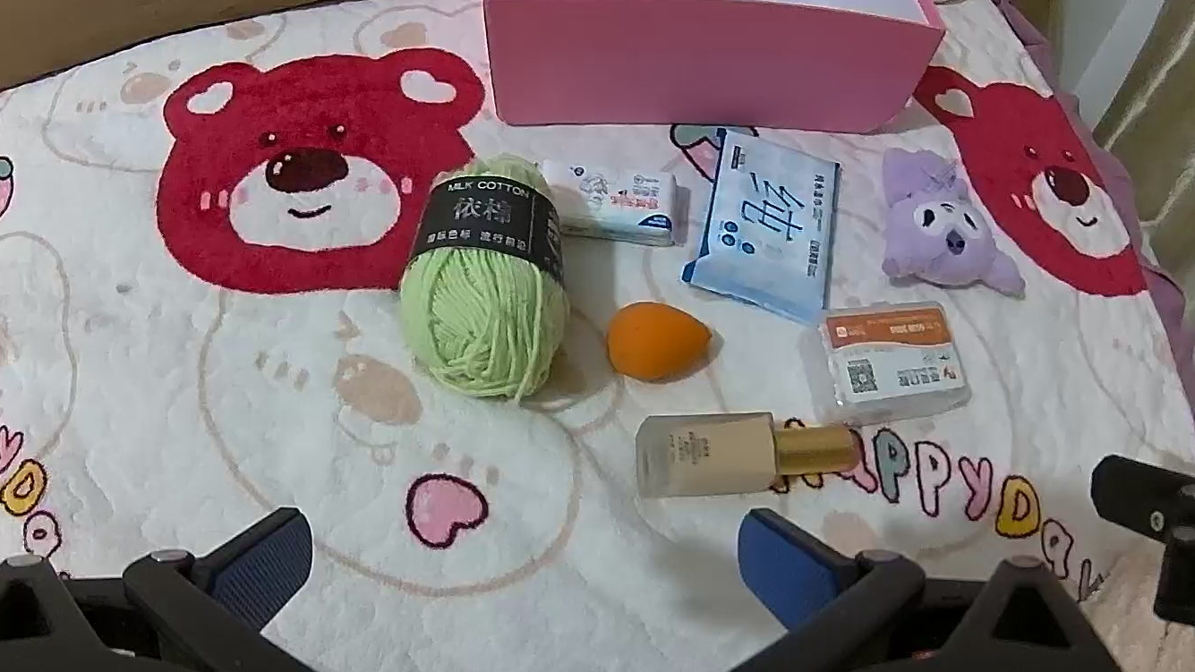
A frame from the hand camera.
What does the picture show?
Two grippers reach over a bear-print blanket holding yarn, small packets, a makeup bottle, a plush toy and a pink box.

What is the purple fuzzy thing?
A small plush toy

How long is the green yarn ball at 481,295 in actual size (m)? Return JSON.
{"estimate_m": 0.121}

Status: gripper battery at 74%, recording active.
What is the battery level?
The gripper battery is at 74%.

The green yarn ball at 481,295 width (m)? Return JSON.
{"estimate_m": 0.079}

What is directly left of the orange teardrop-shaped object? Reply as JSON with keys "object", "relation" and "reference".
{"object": "green yarn ball", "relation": "left of", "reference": "orange teardrop-shaped object"}

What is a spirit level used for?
It is used to check whether a surface is perfectly horizontal or vertical.

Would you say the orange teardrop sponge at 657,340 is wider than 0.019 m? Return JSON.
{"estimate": true}

